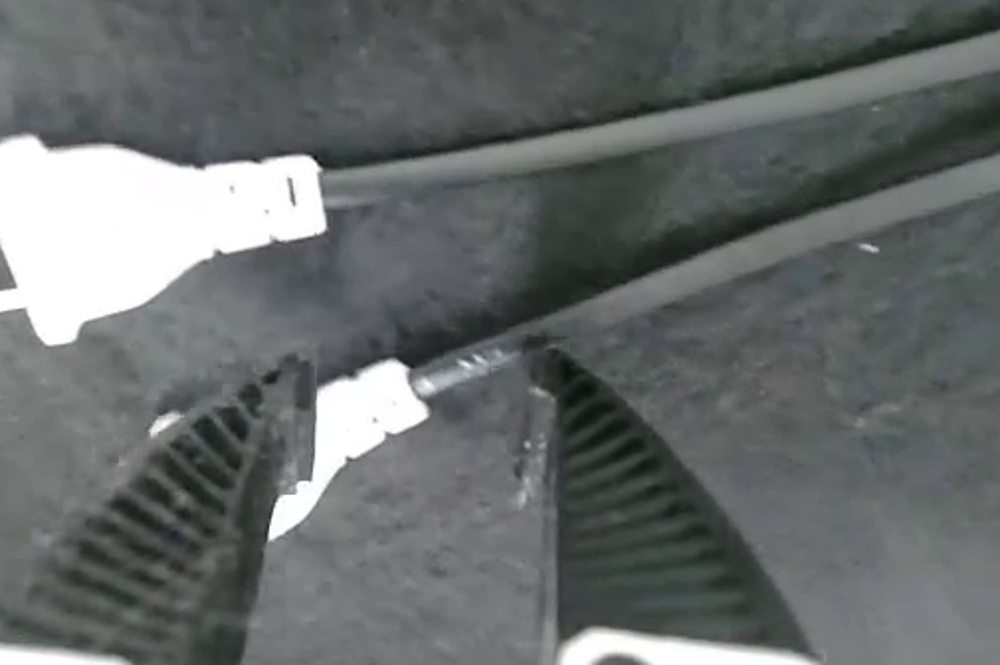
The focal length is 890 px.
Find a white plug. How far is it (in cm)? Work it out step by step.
Position in the image: (100, 224)
Endpoints: (78, 147), (145, 301)
Size in the image = √((145 − 78)² + (301 − 147)²) = 168 px
Physical size ≈ 2.1 cm
Distance = focal length × physical size / size in the image = 890 × 2.1 / 168 = 11.1 cm
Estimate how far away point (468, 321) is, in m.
0.131
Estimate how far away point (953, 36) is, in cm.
11.3
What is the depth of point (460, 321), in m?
0.131
